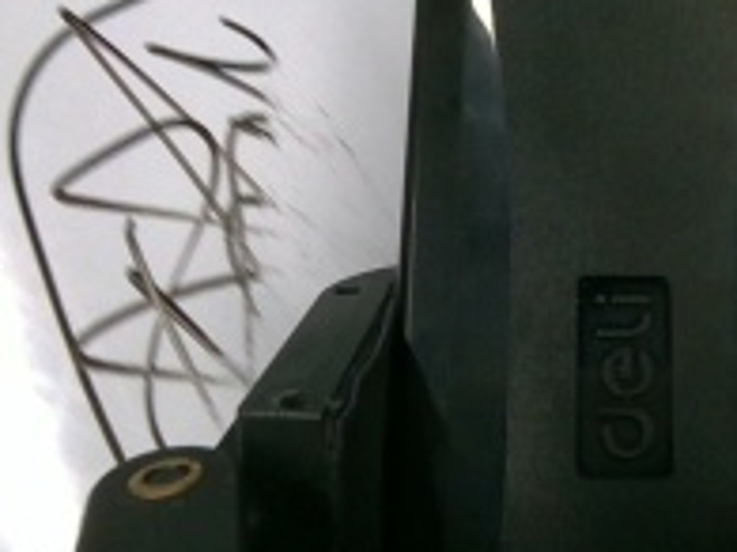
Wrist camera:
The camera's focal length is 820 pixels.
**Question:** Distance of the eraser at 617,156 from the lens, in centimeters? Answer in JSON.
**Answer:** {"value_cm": 7.8}

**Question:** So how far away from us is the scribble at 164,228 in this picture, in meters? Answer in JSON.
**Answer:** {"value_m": 0.125}

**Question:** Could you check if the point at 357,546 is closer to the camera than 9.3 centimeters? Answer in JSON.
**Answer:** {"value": true}

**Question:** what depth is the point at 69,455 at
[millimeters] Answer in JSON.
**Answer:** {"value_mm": 119}

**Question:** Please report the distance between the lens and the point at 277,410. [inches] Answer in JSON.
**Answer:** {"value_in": 2.5}

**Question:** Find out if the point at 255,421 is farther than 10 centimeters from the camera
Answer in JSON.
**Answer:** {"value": false}

